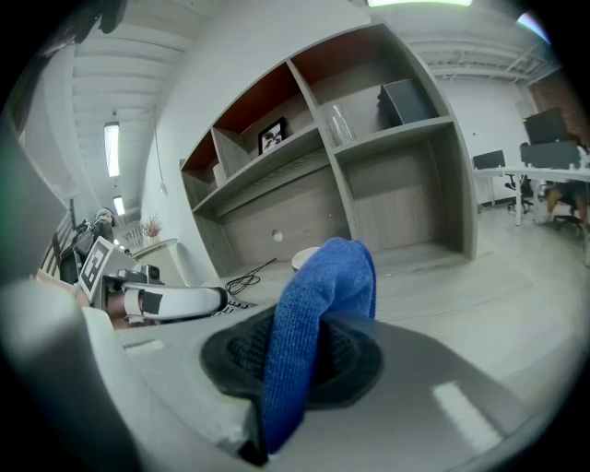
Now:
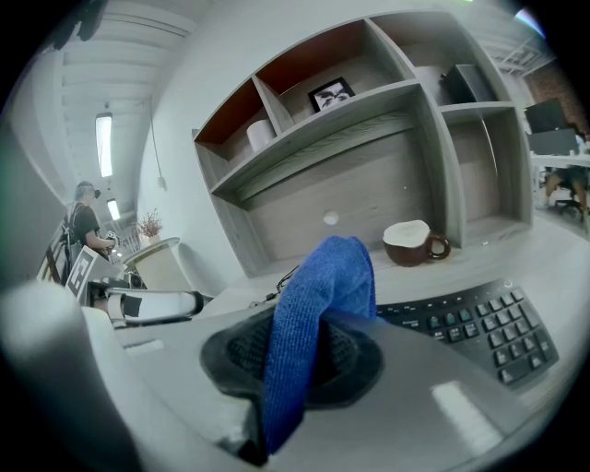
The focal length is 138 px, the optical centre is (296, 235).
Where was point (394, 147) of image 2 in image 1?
[320, 181]
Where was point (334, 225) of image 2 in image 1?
[280, 242]
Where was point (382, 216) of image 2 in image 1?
[313, 237]
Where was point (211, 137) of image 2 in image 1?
[194, 166]
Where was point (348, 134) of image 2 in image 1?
[283, 171]
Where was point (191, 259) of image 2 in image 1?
[186, 258]
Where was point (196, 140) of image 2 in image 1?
[182, 170]
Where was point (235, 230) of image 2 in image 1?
[211, 241]
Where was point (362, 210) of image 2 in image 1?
[298, 232]
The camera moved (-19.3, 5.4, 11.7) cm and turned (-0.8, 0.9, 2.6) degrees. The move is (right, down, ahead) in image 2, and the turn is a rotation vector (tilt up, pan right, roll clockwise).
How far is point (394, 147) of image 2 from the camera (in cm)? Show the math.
Same point in image 1: (320, 181)
Lens distortion: too large to triangulate
Depth by eye: about 28.1 cm
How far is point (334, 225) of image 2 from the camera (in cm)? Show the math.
Same point in image 1: (280, 242)
Lens distortion: small
Corrected for the turn = (280, 242) rotated by (0.8, -0.9, -2.6) degrees = (278, 241)
Shift in x = 278 - 334 = -56 px
Pixels from centre = 278 - 296 = -18 px
Depth = (focal length * move right - pixels from centre * move ahead) / shift = (138 * (-19.3) - (-18) * 11.7) / (-56) = (-2663.4 - (-210.6)) / (-56) = -2452.8 / (-56) = 43.8 cm
